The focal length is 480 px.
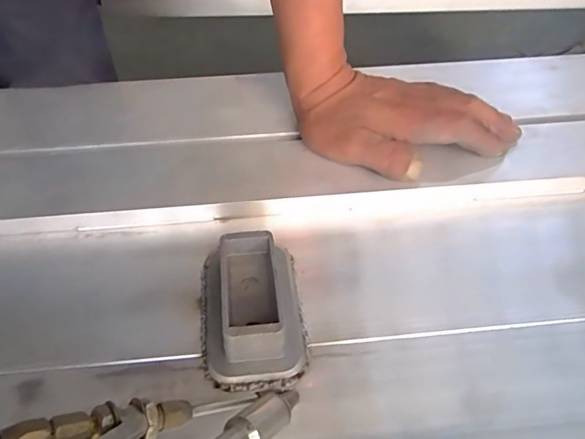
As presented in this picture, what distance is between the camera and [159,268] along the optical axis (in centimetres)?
33.4

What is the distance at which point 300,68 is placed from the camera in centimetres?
36.4

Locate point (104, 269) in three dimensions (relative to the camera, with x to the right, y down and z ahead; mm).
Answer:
(-133, 35, 335)

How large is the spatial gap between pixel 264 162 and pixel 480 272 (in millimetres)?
280

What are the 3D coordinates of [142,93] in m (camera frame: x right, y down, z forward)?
(-0.142, -0.119, 0.448)

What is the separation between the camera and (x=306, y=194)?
0.36 m

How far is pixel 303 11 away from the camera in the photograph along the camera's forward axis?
33.8 centimetres

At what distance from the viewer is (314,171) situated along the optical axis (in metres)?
0.38

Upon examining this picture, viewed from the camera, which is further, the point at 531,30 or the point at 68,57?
the point at 531,30

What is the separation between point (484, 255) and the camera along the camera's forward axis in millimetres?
527

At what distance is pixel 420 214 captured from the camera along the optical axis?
390mm

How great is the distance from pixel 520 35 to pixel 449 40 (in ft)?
0.65

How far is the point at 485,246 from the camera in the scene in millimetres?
529

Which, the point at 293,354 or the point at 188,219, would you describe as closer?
the point at 293,354

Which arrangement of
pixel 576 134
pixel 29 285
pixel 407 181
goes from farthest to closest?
1. pixel 576 134
2. pixel 407 181
3. pixel 29 285

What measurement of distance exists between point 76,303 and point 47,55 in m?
0.23

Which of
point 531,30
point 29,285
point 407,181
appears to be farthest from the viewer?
point 531,30

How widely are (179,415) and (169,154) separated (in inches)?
9.18

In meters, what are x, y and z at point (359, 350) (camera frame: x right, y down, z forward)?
(0.039, 0.077, 0.285)

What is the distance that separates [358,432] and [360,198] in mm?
171

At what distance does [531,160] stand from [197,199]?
0.886 feet

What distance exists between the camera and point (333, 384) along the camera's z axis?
27.2cm

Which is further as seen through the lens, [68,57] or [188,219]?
[68,57]
